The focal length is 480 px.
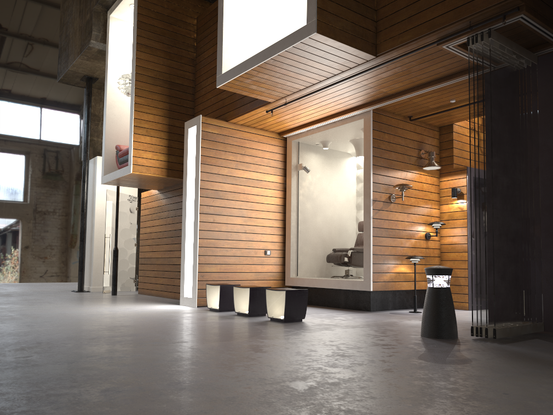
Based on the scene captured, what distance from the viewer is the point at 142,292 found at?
1053 centimetres

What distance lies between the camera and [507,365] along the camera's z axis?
10.9ft

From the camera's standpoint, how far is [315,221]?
897 cm

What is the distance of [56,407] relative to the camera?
224 centimetres

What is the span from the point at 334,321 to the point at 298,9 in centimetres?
468

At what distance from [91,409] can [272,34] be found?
6.05m

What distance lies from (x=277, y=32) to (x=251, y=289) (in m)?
3.74

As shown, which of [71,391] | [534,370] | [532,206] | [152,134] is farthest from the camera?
[152,134]

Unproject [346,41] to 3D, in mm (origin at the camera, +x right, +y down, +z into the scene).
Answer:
(756, -1795, 5347)

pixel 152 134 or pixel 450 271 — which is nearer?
pixel 450 271

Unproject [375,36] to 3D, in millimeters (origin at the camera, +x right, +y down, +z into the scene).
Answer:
(1131, -1953, 5652)

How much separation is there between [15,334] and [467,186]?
21.8 feet

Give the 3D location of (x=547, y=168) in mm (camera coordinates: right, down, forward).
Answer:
(2981, -428, 5352)

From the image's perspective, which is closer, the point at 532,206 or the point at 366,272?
the point at 532,206

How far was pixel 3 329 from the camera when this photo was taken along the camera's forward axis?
4.79 meters

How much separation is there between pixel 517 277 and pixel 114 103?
801cm

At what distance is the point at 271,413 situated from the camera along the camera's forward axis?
7.18ft

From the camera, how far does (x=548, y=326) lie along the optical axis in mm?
5171

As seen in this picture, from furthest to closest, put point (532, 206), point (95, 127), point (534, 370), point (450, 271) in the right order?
point (95, 127)
point (532, 206)
point (450, 271)
point (534, 370)

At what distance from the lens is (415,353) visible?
3748 mm

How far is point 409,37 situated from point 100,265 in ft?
29.1

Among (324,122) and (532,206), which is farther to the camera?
(324,122)

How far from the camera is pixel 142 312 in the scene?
6700mm
